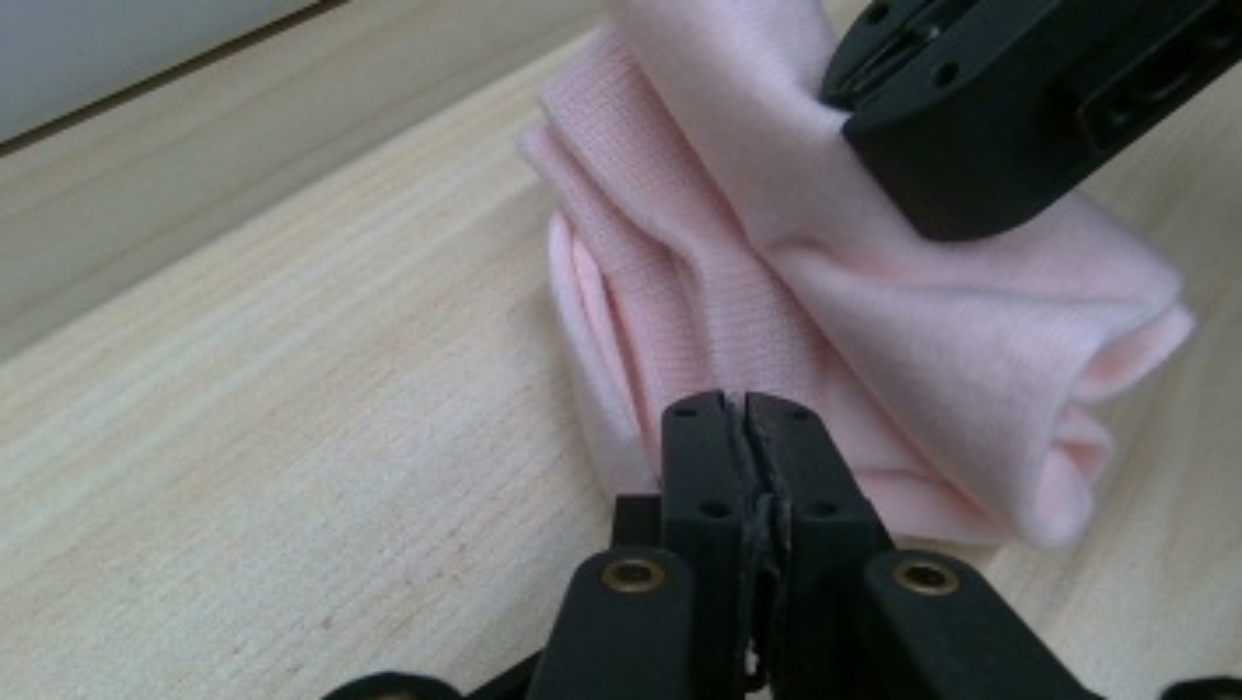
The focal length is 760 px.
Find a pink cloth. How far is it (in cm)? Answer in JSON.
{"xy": [746, 278], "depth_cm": 9.4}
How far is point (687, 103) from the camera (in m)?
0.087
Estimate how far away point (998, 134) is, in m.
0.078
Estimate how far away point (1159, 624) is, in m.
0.115
